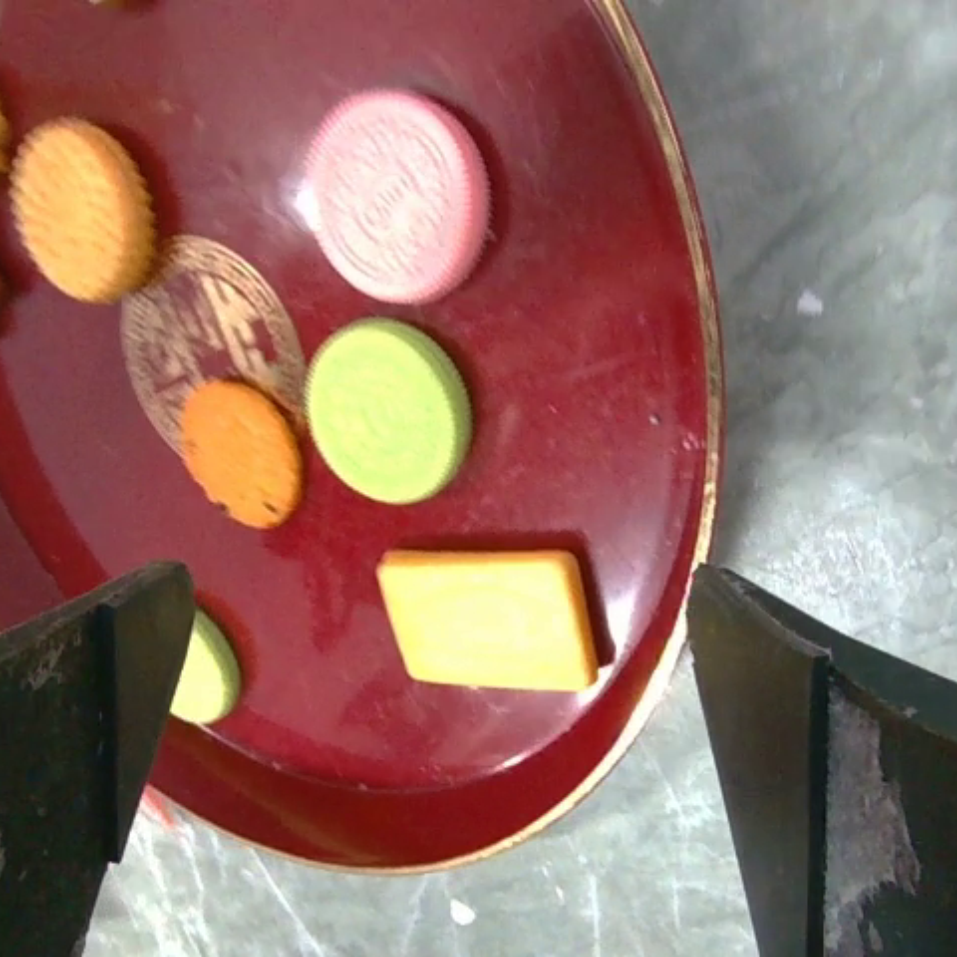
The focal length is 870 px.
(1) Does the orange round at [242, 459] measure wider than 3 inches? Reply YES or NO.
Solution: NO
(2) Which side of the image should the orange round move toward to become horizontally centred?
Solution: right
